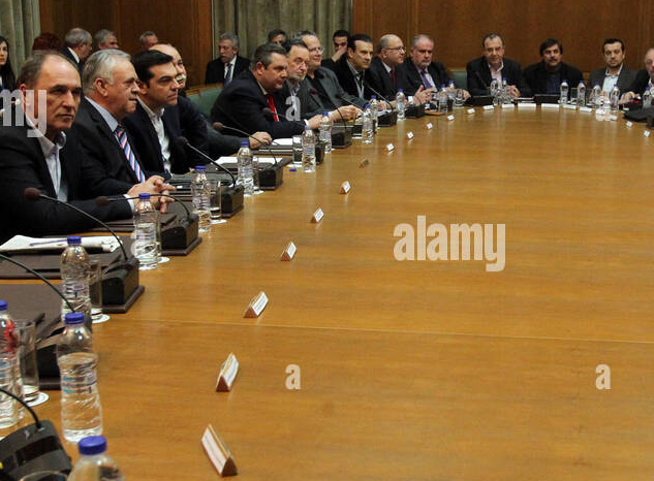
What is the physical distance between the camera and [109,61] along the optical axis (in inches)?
169

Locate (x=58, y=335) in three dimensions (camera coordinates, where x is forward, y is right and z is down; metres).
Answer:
(2.12, -0.51, 0.18)

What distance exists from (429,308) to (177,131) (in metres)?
2.91

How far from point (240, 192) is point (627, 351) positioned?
6.18ft

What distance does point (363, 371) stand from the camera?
215cm

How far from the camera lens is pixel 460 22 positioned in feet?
31.9

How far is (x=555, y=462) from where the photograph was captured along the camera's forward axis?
1698mm

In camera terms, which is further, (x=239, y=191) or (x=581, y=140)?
(x=581, y=140)

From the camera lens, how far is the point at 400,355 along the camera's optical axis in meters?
2.24

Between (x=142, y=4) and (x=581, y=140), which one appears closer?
(x=581, y=140)

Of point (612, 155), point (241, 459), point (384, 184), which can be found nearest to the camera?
point (241, 459)

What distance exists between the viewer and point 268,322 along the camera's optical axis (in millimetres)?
2468

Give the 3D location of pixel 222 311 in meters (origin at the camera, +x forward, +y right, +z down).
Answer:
(2.56, -0.24, 0.17)

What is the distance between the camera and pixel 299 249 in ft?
10.5

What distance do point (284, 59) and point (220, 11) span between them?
13.4ft

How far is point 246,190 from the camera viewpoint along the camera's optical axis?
416cm

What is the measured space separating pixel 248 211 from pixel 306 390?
182 cm

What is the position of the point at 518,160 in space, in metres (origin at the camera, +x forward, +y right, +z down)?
(4.98, 0.89, -0.37)

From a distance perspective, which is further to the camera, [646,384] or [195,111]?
[195,111]

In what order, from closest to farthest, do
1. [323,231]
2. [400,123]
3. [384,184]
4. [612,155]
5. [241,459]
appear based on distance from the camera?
[241,459], [323,231], [384,184], [612,155], [400,123]

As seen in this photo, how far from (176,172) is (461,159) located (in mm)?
1375

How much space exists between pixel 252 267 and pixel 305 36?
4.90 metres

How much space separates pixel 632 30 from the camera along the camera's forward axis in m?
9.36
